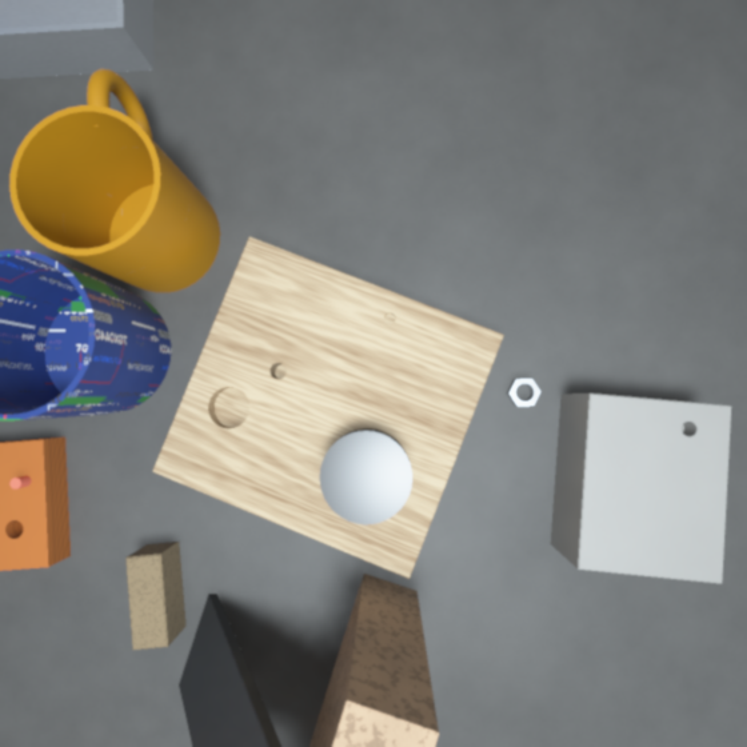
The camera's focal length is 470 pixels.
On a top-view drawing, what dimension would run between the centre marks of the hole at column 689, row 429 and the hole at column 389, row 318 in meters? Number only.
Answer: 0.166
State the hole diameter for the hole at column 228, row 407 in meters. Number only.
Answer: 0.025
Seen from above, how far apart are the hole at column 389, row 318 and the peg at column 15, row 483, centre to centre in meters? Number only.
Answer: 0.232
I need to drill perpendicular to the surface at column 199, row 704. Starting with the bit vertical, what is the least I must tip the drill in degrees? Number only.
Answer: 56
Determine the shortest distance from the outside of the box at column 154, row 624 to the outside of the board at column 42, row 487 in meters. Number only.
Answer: 0.048
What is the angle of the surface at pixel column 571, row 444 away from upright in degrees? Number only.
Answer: 0
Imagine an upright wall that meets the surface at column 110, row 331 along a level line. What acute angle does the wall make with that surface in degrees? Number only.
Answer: 0
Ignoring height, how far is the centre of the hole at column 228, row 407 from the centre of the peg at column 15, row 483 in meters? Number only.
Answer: 0.125
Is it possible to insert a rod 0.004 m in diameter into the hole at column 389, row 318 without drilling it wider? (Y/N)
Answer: Y
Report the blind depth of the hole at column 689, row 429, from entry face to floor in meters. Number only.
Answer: 0.010
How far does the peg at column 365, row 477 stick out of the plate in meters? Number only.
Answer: 0.023
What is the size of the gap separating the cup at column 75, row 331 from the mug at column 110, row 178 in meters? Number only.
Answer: 0.004
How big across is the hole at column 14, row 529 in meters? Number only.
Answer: 0.011
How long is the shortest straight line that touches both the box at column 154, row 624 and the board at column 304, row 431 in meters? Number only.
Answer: 0.038
